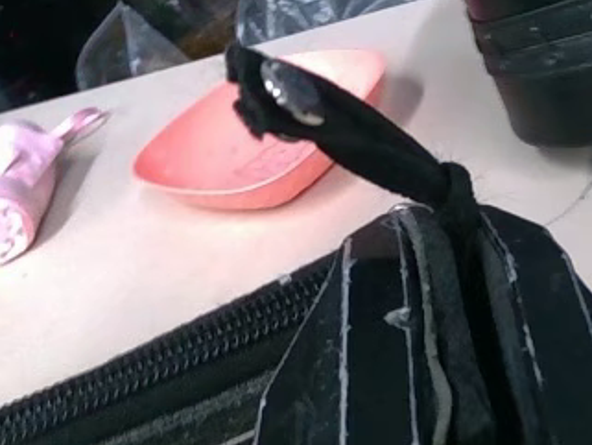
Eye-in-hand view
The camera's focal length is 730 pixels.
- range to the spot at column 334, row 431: 6.2 centimetres.
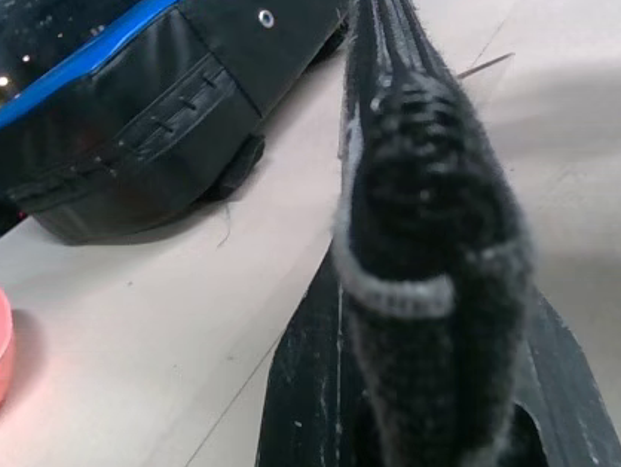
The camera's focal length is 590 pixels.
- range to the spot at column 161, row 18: 37.9 centimetres.
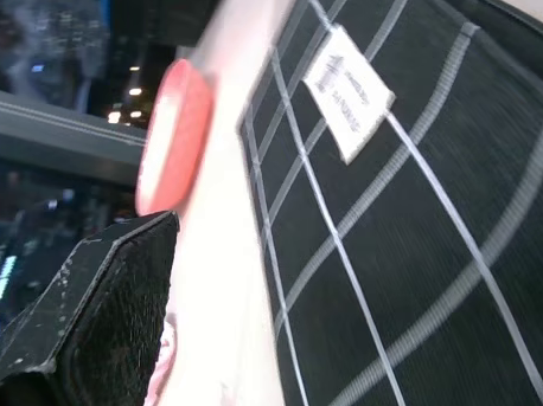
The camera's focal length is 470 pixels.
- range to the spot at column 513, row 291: 8.1 centimetres.
